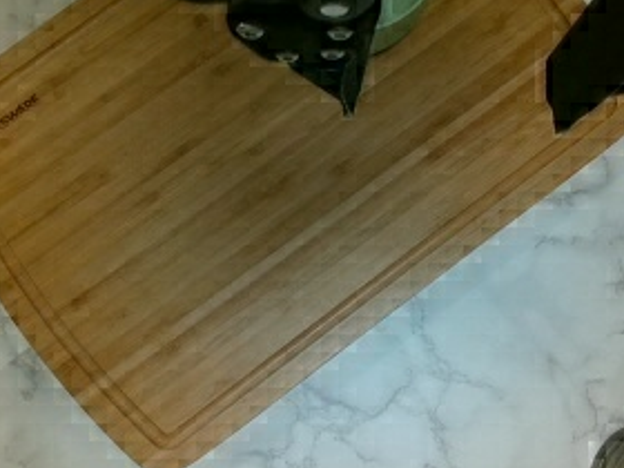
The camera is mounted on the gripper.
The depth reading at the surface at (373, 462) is 17.4 inches.
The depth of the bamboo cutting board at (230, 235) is 17.8 inches.
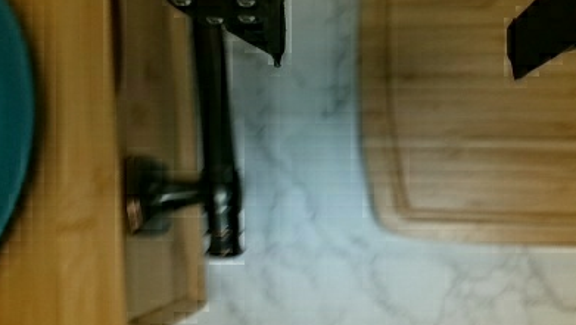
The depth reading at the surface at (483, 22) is 13.4 inches.
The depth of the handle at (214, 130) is 11.5 inches.
